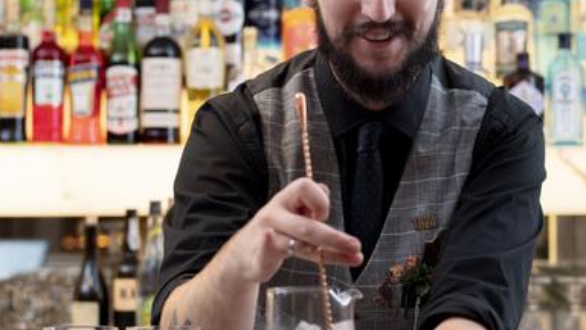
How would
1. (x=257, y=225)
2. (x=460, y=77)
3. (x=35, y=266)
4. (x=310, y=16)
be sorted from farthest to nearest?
(x=35, y=266) > (x=310, y=16) > (x=460, y=77) > (x=257, y=225)

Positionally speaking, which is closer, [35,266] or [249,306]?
[249,306]

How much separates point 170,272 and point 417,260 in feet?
1.08

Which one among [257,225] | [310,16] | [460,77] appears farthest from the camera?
[310,16]

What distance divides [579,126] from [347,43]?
1.69 metres

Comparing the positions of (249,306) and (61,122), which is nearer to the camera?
(249,306)

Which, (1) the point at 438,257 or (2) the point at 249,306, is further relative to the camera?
(1) the point at 438,257

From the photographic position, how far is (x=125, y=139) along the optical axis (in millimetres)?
3413

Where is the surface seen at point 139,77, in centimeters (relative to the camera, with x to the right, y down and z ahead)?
(-33, -19, 345)

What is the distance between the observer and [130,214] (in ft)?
11.2

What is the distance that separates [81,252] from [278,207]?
264 cm

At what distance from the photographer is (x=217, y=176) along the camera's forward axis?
190cm

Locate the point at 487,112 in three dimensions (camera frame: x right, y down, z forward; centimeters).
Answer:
(25, -7, 202)

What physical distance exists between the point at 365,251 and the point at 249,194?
0.52ft

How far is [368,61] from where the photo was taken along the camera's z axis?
1.80 meters

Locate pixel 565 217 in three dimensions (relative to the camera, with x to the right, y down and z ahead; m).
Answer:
(0.61, 0.12, 3.57)

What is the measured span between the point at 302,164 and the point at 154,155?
1386 mm

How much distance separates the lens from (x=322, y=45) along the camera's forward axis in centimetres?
189

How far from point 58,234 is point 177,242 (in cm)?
223

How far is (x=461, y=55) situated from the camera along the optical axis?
11.1ft

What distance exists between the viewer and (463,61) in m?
3.37

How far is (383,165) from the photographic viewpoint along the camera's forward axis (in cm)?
202

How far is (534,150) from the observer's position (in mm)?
2000
